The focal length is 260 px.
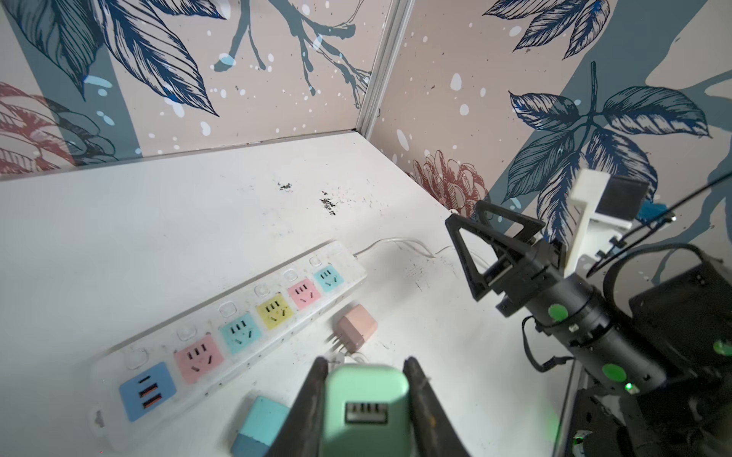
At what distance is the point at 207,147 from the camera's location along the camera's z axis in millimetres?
551

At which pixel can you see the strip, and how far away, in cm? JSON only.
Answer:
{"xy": [237, 330], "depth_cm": 28.6}

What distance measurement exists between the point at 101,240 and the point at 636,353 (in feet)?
1.933

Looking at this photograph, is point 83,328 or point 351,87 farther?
point 351,87

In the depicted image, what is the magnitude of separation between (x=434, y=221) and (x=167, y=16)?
1.943ft

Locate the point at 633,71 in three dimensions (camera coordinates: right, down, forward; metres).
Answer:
(0.420, -0.220, 0.400)

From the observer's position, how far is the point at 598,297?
0.235m

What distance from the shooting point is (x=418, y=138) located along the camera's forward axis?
0.721 metres

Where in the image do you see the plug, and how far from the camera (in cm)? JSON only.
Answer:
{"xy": [366, 399], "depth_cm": 7.4}

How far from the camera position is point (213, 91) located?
1.642 feet

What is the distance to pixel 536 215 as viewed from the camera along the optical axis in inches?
22.36

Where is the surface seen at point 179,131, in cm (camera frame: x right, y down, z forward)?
(-35.8, -16.5, 49.8)

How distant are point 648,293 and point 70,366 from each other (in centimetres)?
52.5

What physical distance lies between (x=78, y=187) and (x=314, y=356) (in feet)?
1.352

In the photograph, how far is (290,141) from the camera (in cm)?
63.7

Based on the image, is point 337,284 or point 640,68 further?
point 640,68

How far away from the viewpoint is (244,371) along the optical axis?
0.941ft

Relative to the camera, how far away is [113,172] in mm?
411

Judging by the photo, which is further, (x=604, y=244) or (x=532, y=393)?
(x=532, y=393)
